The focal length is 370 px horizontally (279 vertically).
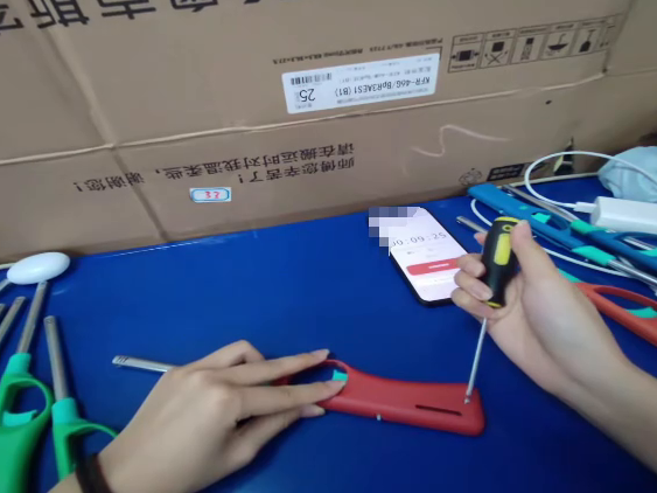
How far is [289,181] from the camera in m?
0.405

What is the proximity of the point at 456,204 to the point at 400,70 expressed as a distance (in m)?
0.239

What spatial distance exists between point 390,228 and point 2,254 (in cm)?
43.9

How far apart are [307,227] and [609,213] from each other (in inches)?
12.79

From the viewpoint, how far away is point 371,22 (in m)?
0.269

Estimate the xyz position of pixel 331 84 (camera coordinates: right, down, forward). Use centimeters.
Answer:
(0.4, -19.3, 30.9)

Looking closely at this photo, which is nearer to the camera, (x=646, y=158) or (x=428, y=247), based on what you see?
(x=428, y=247)

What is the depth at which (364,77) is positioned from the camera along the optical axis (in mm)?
310

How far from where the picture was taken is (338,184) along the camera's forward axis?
0.429 metres

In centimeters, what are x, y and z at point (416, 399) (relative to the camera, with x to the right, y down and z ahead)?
(5.5, 12.5, 28.0)

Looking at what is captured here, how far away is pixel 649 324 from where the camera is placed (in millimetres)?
329

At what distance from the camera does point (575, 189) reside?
569 mm

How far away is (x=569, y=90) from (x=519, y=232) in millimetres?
269

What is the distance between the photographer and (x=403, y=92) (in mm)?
333

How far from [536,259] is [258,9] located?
302mm

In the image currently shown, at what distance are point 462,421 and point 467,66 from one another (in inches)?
14.35

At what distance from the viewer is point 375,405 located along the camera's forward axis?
277mm

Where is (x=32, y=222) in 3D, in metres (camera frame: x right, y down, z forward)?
(-0.314, -0.034, 0.369)

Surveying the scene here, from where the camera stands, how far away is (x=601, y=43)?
34.7cm
